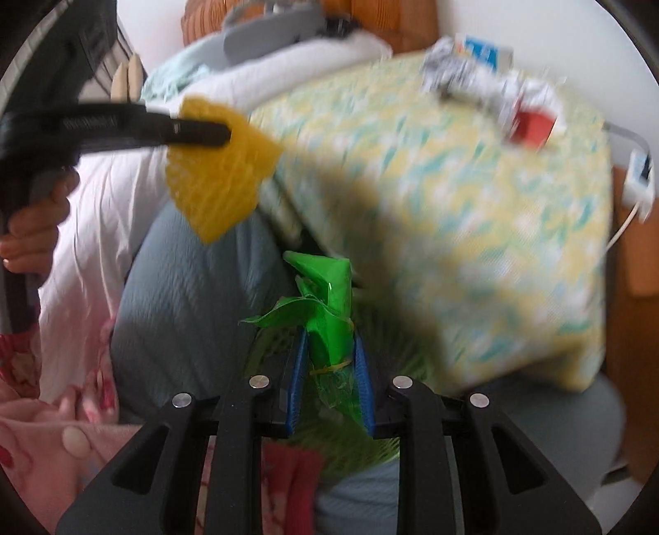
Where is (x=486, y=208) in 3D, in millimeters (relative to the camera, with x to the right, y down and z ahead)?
(97, -39, 133)

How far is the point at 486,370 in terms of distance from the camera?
155mm

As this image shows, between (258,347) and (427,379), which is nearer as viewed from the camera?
(427,379)

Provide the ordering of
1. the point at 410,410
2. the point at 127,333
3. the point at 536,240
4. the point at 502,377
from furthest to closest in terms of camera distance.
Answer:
the point at 127,333 → the point at 502,377 → the point at 536,240 → the point at 410,410

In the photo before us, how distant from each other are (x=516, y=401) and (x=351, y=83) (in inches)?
15.49

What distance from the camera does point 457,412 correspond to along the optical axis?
63mm

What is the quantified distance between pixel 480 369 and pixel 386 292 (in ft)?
0.464

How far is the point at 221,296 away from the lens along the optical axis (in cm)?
25.6

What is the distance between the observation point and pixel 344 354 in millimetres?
108

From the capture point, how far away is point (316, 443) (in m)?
0.368

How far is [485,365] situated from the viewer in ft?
0.511

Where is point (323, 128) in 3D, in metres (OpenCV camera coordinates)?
(-0.005, -0.134, 0.212)

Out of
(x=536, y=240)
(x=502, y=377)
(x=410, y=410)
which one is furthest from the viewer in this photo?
(x=502, y=377)

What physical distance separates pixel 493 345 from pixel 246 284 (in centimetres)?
25.0

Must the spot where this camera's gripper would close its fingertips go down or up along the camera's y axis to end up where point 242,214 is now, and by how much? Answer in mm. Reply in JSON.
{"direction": "up", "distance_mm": 75}

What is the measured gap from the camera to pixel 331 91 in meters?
0.265

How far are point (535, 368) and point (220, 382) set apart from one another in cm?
30.3

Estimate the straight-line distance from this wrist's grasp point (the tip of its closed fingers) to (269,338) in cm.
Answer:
25.7

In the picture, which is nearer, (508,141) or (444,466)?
(444,466)

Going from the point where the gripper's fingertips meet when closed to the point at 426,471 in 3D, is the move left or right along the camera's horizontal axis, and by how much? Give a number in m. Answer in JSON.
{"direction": "right", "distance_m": 0.021}

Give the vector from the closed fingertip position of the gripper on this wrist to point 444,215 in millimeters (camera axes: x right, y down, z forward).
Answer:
(69, -70, 12)

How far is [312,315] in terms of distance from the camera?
114 millimetres

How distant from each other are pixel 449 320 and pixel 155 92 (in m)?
0.966

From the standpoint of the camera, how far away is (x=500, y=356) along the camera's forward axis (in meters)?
0.139

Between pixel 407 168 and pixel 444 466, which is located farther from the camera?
pixel 407 168

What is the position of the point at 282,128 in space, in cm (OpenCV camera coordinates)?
(-5.0, -15.3, 23.9)

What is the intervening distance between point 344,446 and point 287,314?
0.387m
